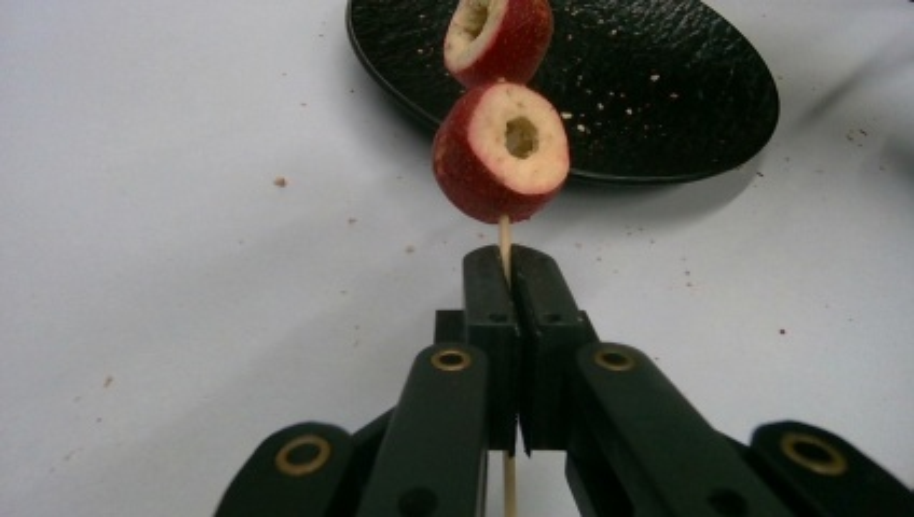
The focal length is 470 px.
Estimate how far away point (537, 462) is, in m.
0.12
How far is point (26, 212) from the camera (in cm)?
15.2
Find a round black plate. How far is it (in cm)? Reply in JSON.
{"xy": [656, 80], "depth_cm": 23.5}
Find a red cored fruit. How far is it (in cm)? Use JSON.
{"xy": [499, 151], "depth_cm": 8.9}
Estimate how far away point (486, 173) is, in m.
0.09
